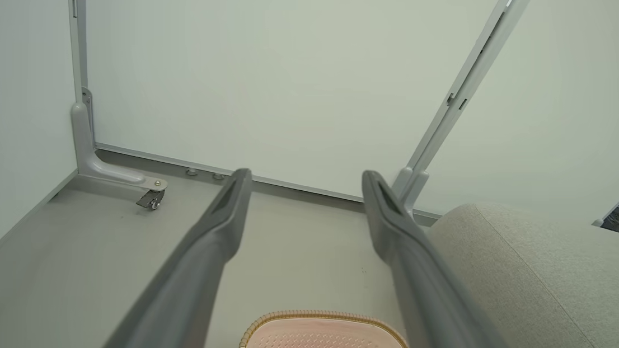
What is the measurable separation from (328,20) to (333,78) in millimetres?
140

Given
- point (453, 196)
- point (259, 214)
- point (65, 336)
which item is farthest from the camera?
point (453, 196)

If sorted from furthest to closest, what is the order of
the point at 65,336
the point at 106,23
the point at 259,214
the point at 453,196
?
the point at 453,196 → the point at 259,214 → the point at 106,23 → the point at 65,336

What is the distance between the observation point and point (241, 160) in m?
0.83

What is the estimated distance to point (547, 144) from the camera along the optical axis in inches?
36.40

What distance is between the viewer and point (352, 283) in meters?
0.75

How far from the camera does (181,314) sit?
0.06 m

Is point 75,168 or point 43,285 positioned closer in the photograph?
point 43,285

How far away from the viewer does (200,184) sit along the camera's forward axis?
0.86m

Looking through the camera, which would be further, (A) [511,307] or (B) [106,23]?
(B) [106,23]

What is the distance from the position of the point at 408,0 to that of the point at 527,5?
0.32 m

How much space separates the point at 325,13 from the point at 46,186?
0.72m

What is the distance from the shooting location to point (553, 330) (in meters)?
0.41

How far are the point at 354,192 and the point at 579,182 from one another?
34.12 inches

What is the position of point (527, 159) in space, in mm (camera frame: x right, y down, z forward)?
(742, -51, 950)

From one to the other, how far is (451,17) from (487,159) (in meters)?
0.49

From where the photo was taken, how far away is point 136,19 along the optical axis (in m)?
0.59

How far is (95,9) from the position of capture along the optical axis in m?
0.57

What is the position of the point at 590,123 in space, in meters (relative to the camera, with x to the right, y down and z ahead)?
(0.925, -0.166, 0.896)

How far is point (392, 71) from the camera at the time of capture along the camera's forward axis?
739mm

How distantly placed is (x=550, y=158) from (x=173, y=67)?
122.7 cm

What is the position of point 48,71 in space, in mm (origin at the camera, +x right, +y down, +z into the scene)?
(-479, -189, 465)

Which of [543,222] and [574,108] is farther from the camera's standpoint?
[574,108]
